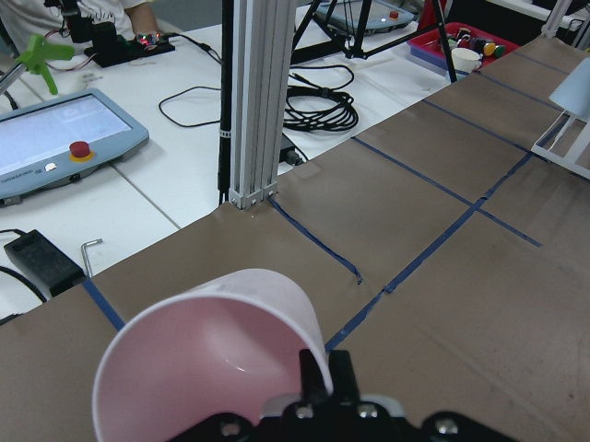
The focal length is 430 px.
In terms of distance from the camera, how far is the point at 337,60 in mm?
1168

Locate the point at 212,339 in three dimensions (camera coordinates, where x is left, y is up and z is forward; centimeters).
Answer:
(4.1, -5.7, 20.8)

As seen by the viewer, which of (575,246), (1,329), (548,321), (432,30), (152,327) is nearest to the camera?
(152,327)

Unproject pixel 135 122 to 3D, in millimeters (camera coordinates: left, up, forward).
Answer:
(294, 183, 779)

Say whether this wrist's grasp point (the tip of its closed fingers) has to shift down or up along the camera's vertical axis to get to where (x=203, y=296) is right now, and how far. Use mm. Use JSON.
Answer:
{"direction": "up", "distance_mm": 32}

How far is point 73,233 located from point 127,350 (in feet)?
1.729

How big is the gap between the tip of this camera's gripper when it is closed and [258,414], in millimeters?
63

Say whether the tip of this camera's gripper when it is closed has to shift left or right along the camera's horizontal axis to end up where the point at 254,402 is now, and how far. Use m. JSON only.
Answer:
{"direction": "left", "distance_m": 0.033}

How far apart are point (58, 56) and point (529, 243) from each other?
3.041 ft

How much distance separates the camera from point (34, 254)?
54.6cm

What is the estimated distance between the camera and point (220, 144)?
1.774 ft

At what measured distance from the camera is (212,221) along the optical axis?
556 mm

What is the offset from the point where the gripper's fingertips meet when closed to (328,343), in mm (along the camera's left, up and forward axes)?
(-21, -71, 292)

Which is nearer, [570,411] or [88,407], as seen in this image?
[88,407]

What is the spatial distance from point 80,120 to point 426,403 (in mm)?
720

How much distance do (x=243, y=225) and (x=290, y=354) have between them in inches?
14.35

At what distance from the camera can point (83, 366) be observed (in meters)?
0.402

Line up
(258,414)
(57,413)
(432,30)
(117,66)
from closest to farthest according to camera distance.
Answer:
(258,414) < (57,413) < (117,66) < (432,30)

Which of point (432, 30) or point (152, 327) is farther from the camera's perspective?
point (432, 30)

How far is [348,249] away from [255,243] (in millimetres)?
120

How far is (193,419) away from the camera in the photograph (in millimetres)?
190

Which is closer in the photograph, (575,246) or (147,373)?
(147,373)

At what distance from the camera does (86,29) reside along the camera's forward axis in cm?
95.5

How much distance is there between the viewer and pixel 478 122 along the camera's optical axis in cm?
85.6

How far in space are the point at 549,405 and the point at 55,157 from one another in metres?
0.746

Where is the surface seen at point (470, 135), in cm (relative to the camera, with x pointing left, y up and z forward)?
(-32.9, 16.6, 81.2)

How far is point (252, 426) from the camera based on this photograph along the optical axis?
10.7 centimetres
